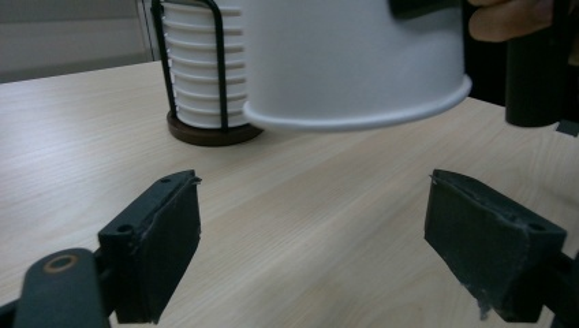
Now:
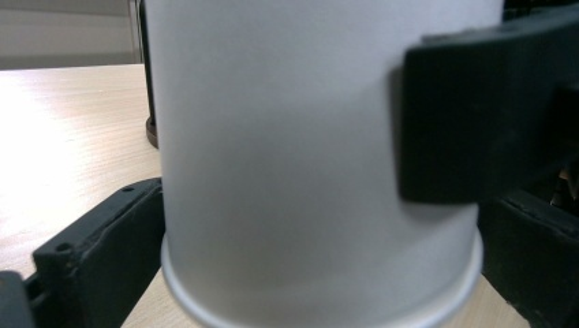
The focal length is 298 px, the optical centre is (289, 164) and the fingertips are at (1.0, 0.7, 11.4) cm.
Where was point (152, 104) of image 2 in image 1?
[172, 98]
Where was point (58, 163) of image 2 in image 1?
[89, 160]
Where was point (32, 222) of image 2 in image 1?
[74, 215]
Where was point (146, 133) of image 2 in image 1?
[168, 126]
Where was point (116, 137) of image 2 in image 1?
[140, 132]
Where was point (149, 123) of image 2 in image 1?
[170, 117]
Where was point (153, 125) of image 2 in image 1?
[174, 116]
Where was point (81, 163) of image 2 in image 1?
[110, 159]
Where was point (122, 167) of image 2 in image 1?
[149, 160]
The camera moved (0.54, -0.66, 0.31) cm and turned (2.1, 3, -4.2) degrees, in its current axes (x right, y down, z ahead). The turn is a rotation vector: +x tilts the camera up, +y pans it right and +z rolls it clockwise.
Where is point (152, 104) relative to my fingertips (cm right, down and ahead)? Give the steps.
Match in image 1: (172, 98)
Lens distortion: small
Without the rotation = (172, 98) rotated by (-2.1, -3, 4.2) degrees = (160, 99)
Parallax in x = 160 − 152 = 8 px, too small to triangulate
Estimated depth ≈ 28.4 cm
Right of the camera = (x − centre x) × depth ÷ focal length = (152 − 289) × 28.4 ÷ 298 = -13.1 cm
Down from the camera = (y − centre y) × depth ÷ focal length = (104 − 164) × 28.4 ÷ 298 = -5.7 cm
From the fingertips = (right, down, depth) − fingertips = (-13.1, -5.7, 28.4) − (1.0, 0.7, 11.4) = (-14.1, -6.4, 17.0) cm
Would the fingertips close on that exact spot? no
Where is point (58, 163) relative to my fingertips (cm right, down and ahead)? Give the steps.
Match in image 1: (89, 160)
Lens distortion: small
Without the rotation = (89, 160) rotated by (-2.1, -3, 4.2) degrees = (66, 155)
Parallax in x = 66 − 58 = 8 px, too small to triangulate
Estimated depth ≈ 24.4 cm
Right of the camera ≈ -19.2 cm
Down from the camera ≈ -0.1 cm
From the fingertips = (right, down, depth) − fingertips = (-19.2, -0.1, 24.4) − (1.0, 0.7, 11.4) = (-20.2, -0.8, 13.0) cm
Would the fingertips close on that exact spot? no
